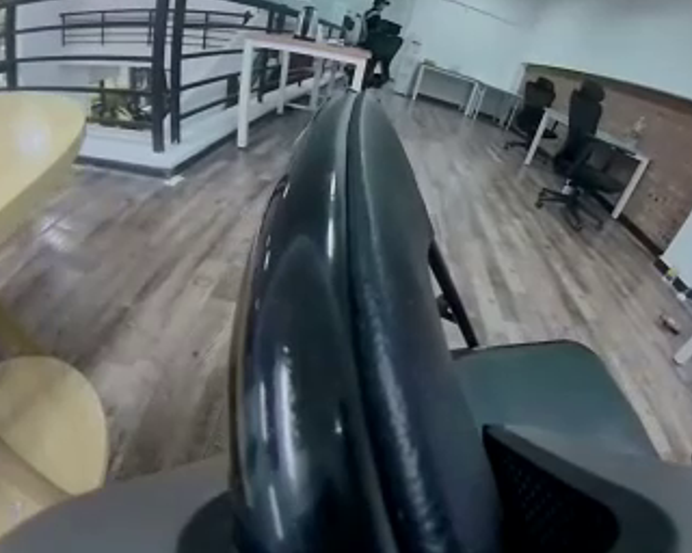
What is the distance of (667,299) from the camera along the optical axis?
5.451 ft

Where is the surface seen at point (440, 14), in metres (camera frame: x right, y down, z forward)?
(1.536, -4.983, 4.948)

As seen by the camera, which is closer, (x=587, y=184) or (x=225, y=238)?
(x=225, y=238)

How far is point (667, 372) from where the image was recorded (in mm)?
1106

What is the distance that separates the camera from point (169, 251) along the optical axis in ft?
4.574

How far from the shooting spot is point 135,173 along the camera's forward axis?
1.877m

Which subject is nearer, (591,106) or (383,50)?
(591,106)

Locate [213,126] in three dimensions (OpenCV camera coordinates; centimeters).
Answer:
(-106.2, -114.0, 240.3)

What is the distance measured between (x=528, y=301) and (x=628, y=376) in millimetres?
596

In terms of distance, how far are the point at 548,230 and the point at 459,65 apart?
485.7 centimetres

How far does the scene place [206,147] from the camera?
2.186m

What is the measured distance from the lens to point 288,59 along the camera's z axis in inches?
117.94

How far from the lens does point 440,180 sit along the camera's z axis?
8.434ft

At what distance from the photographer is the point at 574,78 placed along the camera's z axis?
12.069 ft

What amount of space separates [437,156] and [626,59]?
2.880 metres

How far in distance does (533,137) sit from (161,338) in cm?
470.3

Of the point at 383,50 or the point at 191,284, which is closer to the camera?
the point at 191,284
